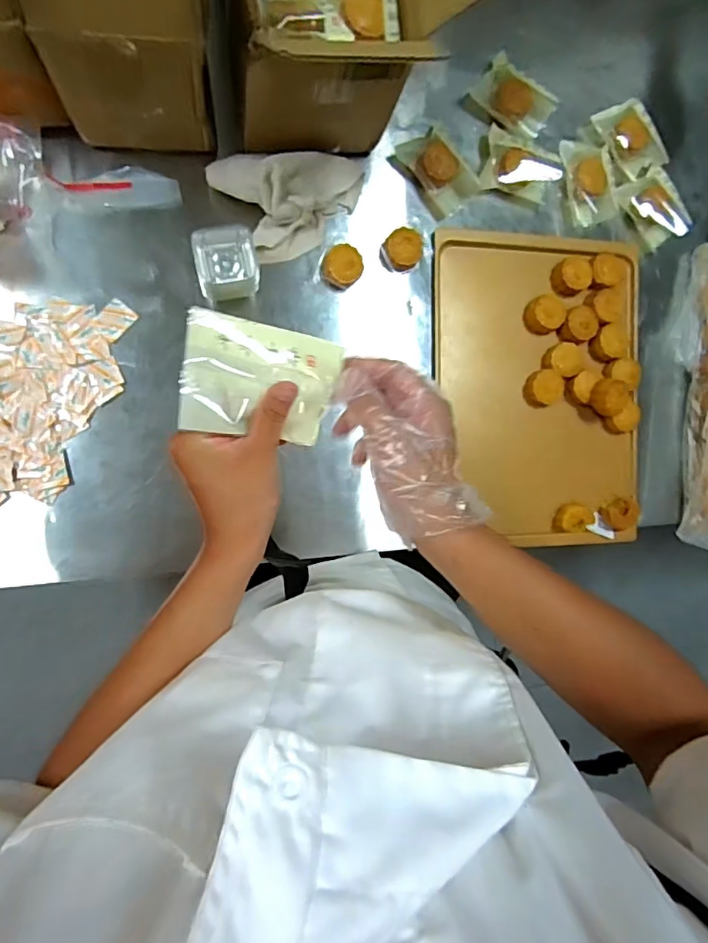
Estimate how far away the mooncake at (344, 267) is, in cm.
67.1
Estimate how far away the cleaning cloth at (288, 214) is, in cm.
63.4
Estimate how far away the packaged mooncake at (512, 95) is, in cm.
69.9
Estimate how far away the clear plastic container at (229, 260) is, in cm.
61.7
